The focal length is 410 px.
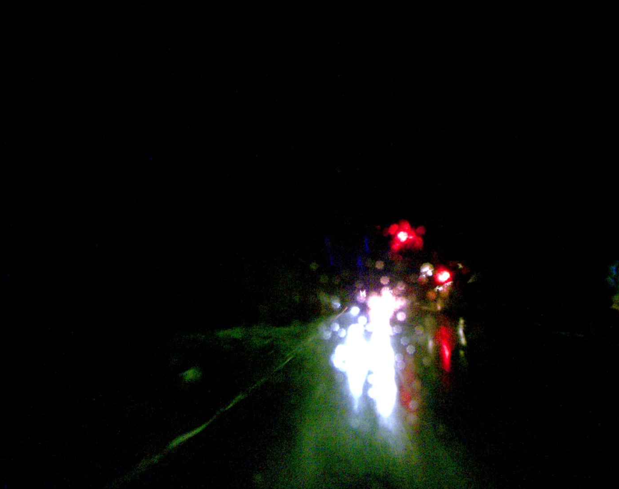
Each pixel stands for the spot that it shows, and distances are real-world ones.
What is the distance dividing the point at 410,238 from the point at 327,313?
10.1m

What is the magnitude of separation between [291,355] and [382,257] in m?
39.9

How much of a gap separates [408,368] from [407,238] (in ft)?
87.8

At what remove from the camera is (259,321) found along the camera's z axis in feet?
81.5

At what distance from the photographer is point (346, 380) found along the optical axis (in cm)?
796

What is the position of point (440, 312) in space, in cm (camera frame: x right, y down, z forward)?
(1038, 525, 3106)

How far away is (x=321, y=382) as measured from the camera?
26.3 feet

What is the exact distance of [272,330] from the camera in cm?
2150

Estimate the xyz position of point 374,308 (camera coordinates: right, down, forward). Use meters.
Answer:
(3.96, 3.82, 24.50)

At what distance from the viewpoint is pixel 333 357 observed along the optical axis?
36.8 ft

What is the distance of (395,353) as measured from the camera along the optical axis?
11459 millimetres

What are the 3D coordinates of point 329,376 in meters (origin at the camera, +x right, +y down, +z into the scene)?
(0.40, 2.86, 8.62)

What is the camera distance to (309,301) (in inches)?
1202

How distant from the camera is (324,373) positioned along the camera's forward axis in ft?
29.6

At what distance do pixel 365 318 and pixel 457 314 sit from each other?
7865 millimetres

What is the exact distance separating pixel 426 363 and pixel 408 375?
1.61 metres

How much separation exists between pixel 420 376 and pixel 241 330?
1488cm

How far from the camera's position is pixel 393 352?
11719 mm
